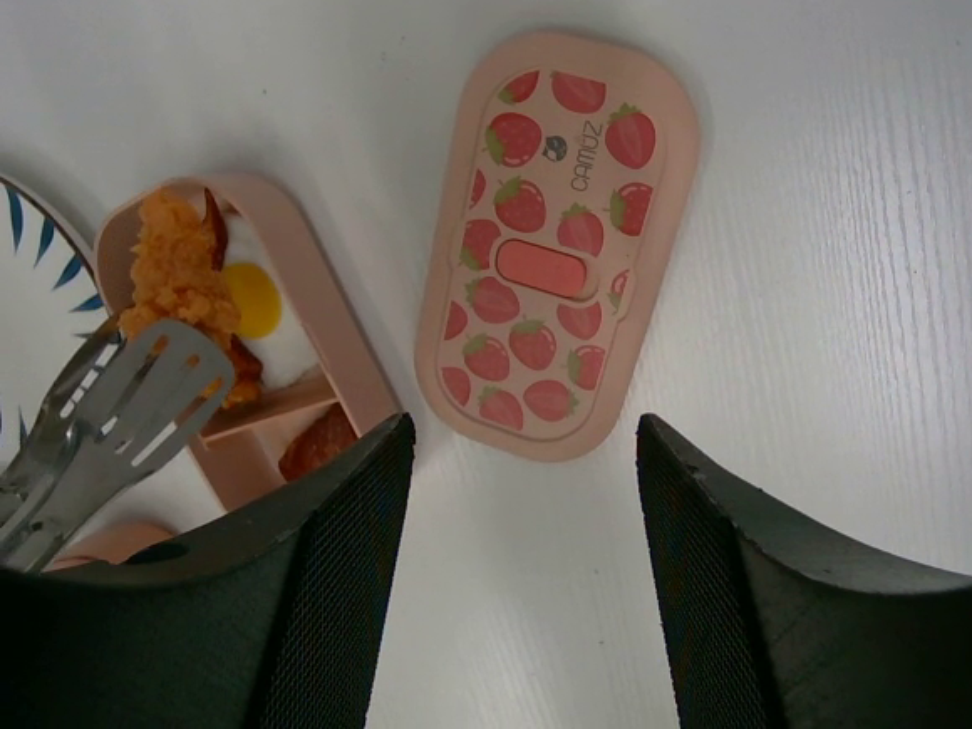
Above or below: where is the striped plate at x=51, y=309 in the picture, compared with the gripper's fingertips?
Above
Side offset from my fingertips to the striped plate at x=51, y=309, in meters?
Left: 0.278 meters
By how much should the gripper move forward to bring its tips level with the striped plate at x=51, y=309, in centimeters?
17.3 centimeters
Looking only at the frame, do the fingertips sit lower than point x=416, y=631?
No
